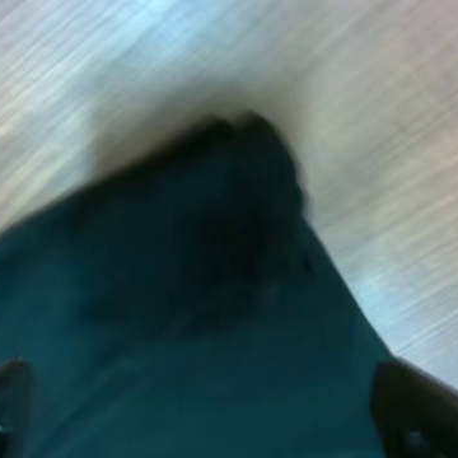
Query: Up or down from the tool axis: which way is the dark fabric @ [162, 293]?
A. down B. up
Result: A
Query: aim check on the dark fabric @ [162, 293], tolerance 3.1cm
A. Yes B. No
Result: B
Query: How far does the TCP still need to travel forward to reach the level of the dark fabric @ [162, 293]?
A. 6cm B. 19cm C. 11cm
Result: C
